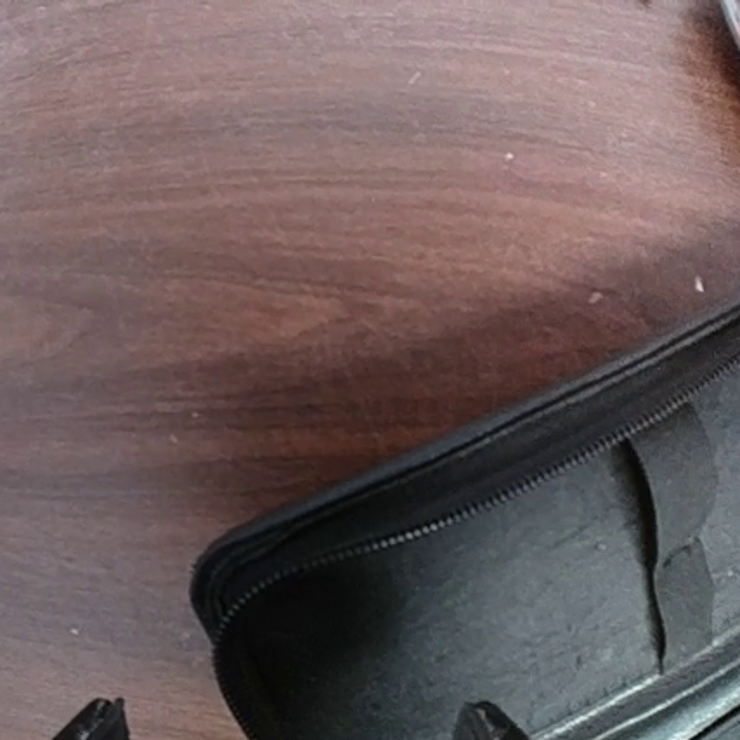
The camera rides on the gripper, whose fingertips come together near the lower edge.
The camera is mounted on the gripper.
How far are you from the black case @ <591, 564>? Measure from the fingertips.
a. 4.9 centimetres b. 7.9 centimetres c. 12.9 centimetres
b. 7.9 centimetres
